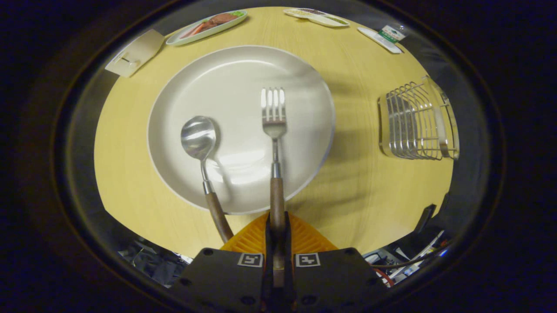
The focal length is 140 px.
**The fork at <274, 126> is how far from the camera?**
15.3 cm

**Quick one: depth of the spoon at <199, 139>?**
14.7 cm

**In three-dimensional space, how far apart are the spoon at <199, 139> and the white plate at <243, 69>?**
12.6 cm

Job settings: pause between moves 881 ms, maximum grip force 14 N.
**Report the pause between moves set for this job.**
881 ms

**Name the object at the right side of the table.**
It is a metal wire rack or basket.

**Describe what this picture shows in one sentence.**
A wide-angle view from a gripper shows a fork held over a large white plate with a spoon resting on it, on a light wooden table with a wire rack and other items around it.

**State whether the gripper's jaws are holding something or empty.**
Holding something

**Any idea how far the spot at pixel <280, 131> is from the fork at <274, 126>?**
1.0 cm

